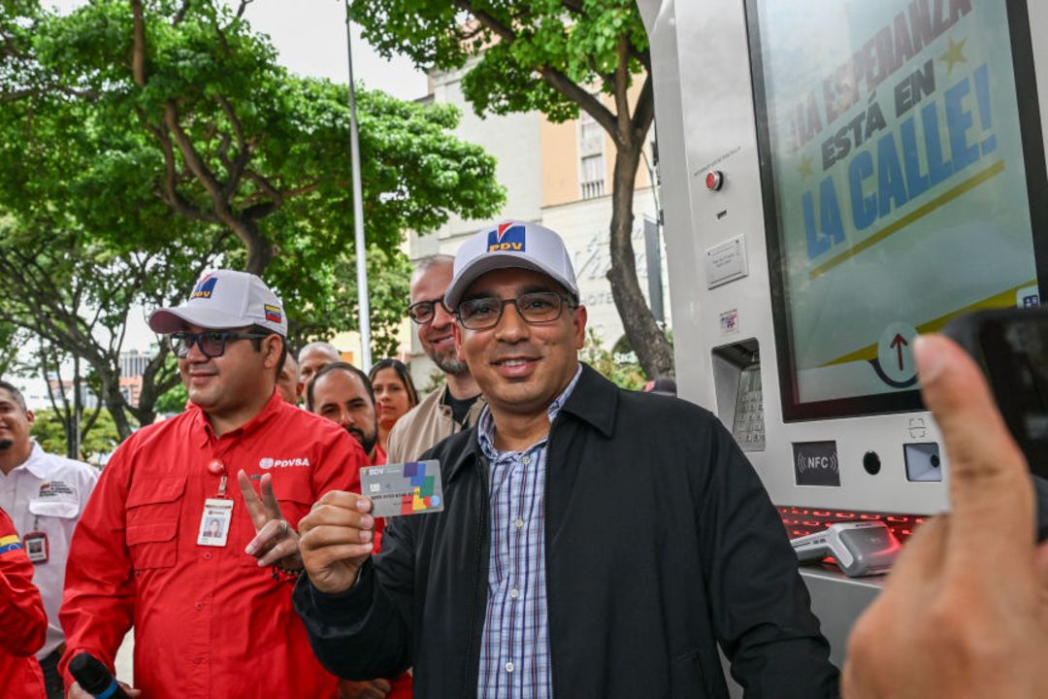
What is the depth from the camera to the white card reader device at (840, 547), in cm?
188.4
